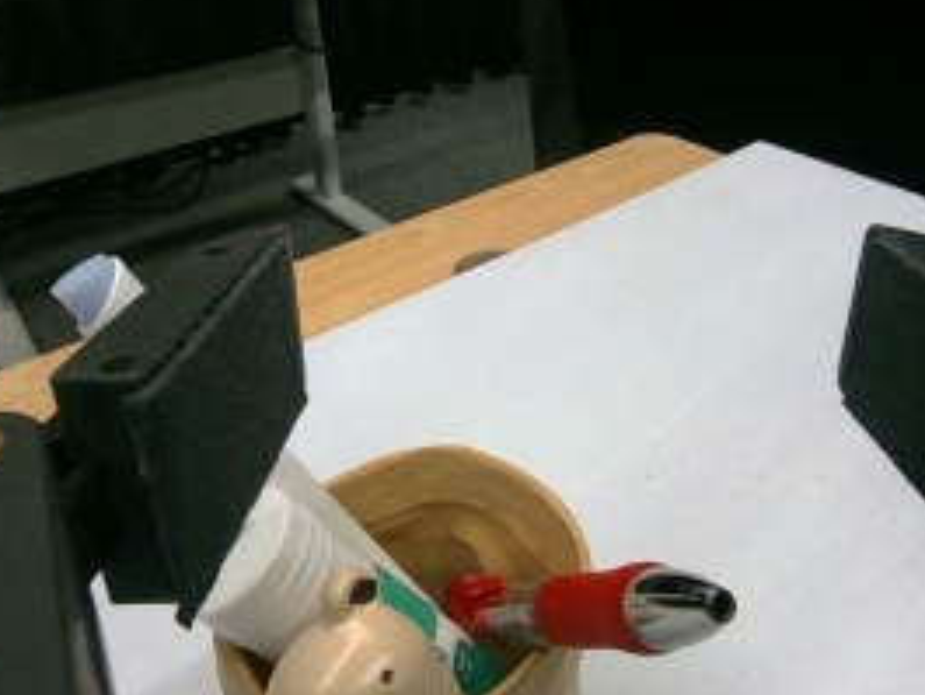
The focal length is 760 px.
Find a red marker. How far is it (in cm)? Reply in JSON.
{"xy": [640, 609], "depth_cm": 9.3}
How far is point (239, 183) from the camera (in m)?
2.069
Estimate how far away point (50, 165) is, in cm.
147.7
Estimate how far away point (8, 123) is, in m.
1.400
